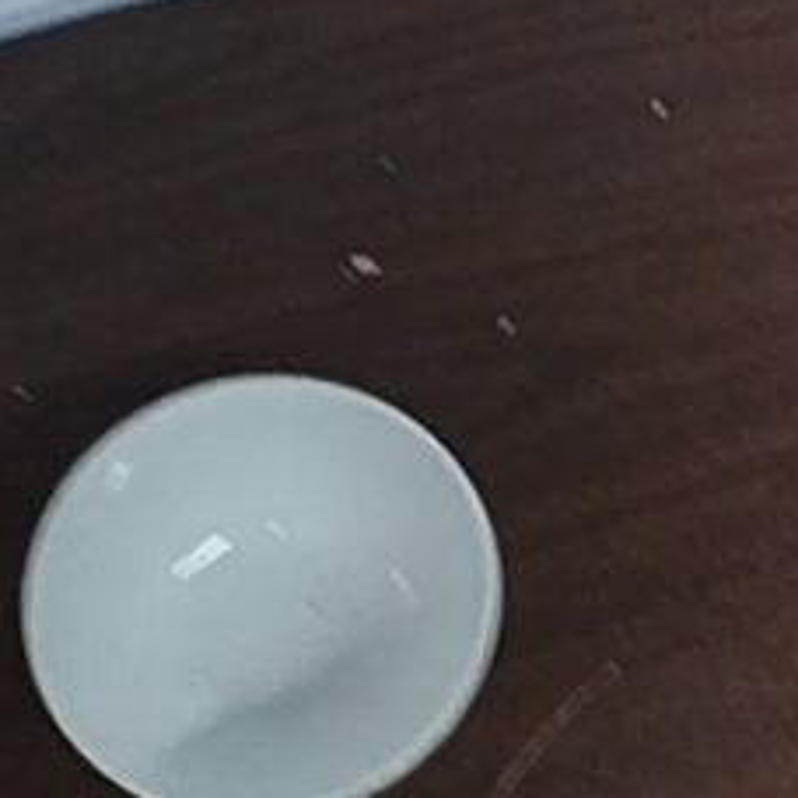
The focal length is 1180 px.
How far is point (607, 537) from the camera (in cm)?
36.4
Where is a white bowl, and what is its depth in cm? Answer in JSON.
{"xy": [267, 565], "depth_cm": 33.3}
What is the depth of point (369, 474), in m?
0.316
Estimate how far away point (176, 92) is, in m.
0.449
